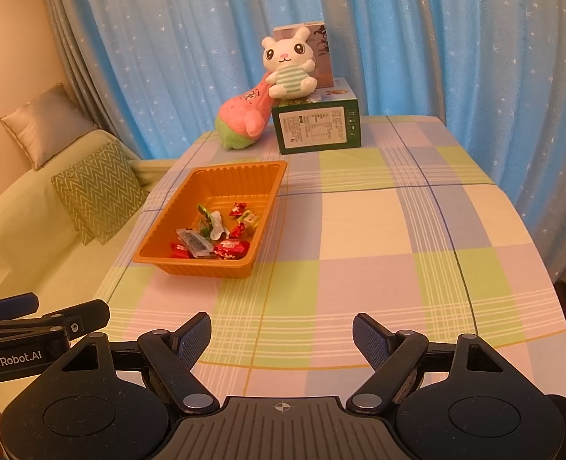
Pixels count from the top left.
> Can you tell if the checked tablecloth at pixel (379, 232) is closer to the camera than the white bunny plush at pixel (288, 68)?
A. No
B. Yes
B
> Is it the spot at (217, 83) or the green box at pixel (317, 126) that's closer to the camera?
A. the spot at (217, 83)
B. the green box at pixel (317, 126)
B
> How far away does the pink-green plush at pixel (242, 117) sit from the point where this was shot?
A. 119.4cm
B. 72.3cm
B
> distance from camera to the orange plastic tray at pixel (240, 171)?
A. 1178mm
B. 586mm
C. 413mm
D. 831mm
B
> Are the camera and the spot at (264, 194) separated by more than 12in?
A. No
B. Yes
B
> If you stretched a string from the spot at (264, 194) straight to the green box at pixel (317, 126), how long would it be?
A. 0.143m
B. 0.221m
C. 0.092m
B
